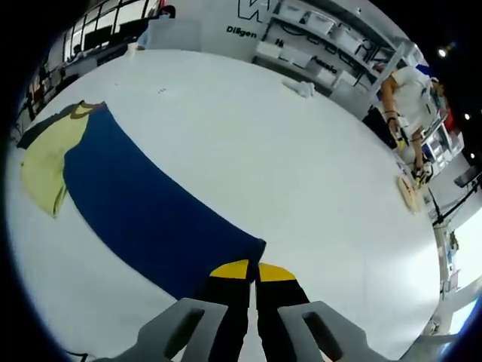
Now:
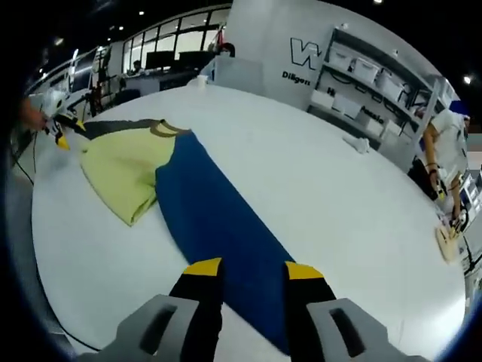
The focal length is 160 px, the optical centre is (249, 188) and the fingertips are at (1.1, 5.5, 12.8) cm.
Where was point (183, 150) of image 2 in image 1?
[92, 126]
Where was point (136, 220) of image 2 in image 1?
[57, 210]
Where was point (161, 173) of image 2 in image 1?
[70, 157]
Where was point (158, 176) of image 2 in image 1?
[66, 161]
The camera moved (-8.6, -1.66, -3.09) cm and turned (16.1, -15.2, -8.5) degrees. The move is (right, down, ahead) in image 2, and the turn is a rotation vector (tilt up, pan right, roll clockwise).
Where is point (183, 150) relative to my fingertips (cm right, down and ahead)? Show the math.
Same point in image 1: (92, 126)
Lens distortion: too large to triangulate
Estimated depth ≈ 30.1 cm
Right of the camera ≈ -13.6 cm
Down from the camera ≈ -7.7 cm
From the fingertips = (right, down, depth) - fingertips = (-13.6, -7.7, 30.1) - (1.1, 5.5, 12.8) = (-14.7, -13.2, 17.3) cm
Between the fingers? no
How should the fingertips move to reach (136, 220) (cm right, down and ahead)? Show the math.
Same point in image 1: (57, 210)
Lens distortion: too large to triangulate
Estimated depth ≈ 17.8 cm
Right of the camera ≈ -15.8 cm
Down from the camera ≈ 4.4 cm
From the fingertips = (right, down, depth) - fingertips = (-15.8, 4.4, 17.8) - (1.1, 5.5, 12.8) = (-16.9, -1.1, 5.0) cm
Between the fingers? no
